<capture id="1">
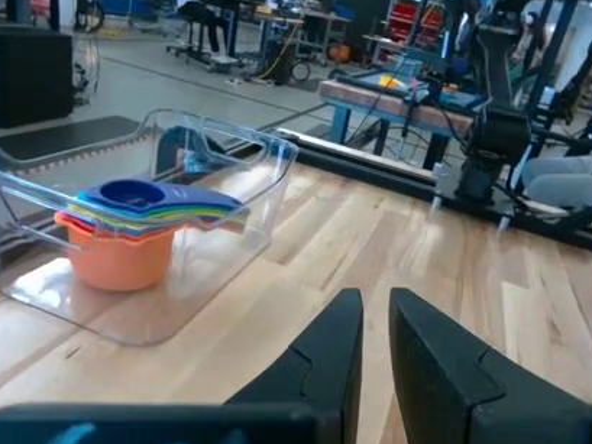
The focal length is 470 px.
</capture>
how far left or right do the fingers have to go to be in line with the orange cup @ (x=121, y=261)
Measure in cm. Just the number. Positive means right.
-17.8
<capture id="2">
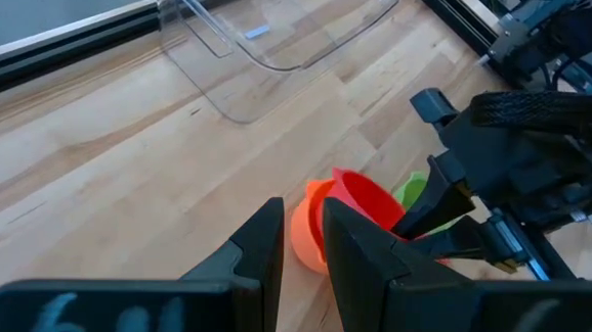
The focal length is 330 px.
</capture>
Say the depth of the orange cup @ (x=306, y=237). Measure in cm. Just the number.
28.5
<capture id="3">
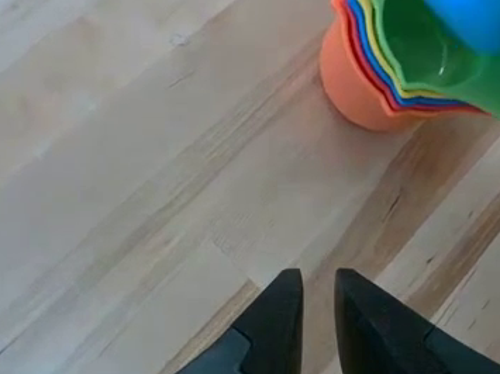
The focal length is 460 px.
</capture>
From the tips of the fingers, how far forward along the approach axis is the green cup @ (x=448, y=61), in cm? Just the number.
16.1
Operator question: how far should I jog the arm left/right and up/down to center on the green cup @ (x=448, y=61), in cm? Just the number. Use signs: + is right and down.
[8.0, -4.9]
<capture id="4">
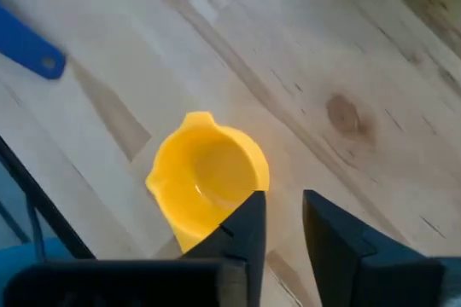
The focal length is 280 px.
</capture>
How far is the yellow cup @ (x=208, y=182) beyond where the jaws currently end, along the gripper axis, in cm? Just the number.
8.4
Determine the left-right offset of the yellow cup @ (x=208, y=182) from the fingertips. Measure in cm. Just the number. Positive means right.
-4.8
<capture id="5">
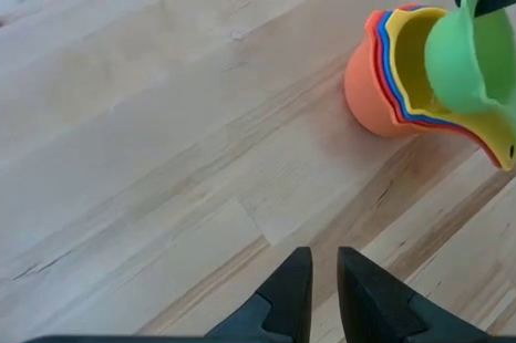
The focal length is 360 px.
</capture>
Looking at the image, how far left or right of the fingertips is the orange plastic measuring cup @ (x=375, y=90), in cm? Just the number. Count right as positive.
4.1
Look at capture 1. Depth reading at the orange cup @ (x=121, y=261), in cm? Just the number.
36.0
